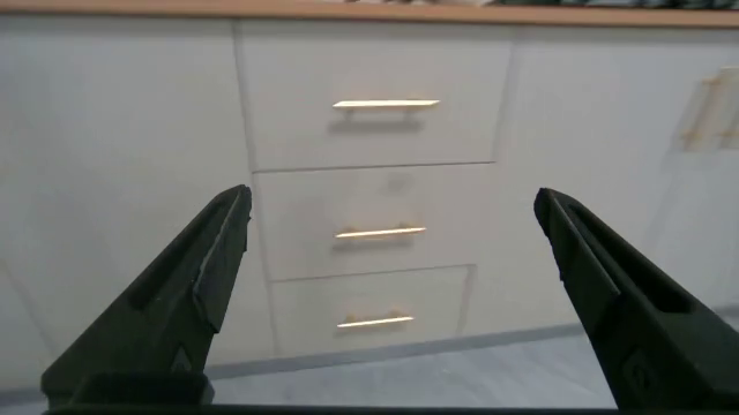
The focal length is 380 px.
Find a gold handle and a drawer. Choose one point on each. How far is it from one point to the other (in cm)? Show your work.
Gold handle: pixel (375, 104), depth ≈ 57.2 cm
Drawer: pixel (314, 63), depth ≈ 53.4 cm
Gap across the image ≈ 9.9 cm
Depth gap = 57.2 - 53.4 = 3.8 cm
Straight-line distance = sqrt(gap across the image^2 + depth gap^2) = sqrt(9.9^2 + 3.8^2) = 10.6 cm
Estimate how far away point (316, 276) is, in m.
0.729
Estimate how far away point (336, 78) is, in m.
0.549
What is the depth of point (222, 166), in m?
0.581
